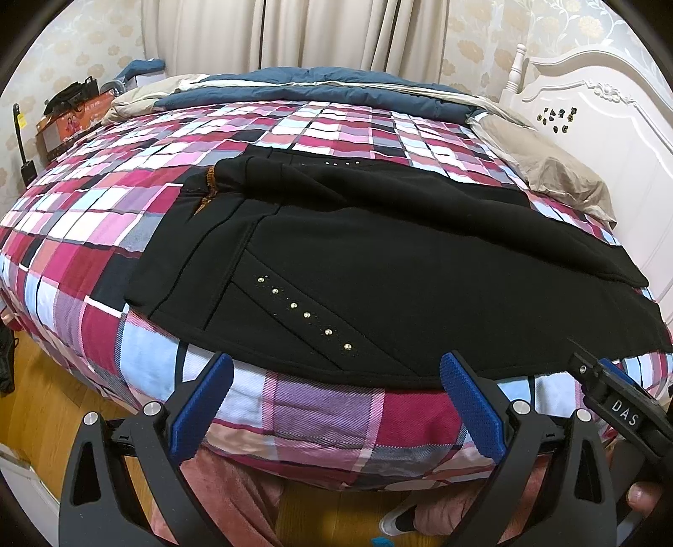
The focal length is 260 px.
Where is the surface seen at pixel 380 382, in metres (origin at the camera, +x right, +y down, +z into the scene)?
(0.028, 0.066, 0.155)

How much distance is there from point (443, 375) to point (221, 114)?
0.85 meters

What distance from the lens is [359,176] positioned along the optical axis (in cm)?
26.4

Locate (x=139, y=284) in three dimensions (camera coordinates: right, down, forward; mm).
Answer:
(-174, 3, 179)

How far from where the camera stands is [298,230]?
0.23 meters

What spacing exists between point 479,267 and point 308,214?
0.18 meters

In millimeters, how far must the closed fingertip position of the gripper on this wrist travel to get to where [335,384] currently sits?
42

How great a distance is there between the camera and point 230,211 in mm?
239

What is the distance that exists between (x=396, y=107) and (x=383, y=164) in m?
0.66

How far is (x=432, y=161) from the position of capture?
44.9 centimetres

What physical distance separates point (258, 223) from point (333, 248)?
73 millimetres

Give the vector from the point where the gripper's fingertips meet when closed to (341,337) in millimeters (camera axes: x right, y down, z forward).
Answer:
(3, 4, 40)

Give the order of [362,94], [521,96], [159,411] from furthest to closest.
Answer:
[521,96], [362,94], [159,411]

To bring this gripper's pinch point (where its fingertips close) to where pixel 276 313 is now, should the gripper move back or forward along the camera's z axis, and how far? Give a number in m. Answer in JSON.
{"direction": "forward", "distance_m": 0.047}

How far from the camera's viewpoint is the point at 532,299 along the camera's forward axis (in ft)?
0.70

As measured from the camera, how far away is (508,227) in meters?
0.26

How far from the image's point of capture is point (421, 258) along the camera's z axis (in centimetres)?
22.8

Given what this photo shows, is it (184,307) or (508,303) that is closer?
(184,307)

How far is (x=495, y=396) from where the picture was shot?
0.234 feet

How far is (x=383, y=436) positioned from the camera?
14.9 centimetres

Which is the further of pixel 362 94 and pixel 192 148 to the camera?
pixel 362 94

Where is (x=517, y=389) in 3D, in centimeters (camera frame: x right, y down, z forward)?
(14.7, 8.9, 15.8)

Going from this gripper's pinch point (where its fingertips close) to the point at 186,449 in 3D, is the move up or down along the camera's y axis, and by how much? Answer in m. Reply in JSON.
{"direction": "down", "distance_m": 0.019}

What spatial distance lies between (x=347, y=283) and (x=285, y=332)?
0.06m

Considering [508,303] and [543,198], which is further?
[543,198]

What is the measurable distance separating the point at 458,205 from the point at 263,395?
0.27 meters

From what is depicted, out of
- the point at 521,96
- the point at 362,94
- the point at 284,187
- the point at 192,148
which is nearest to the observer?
the point at 284,187
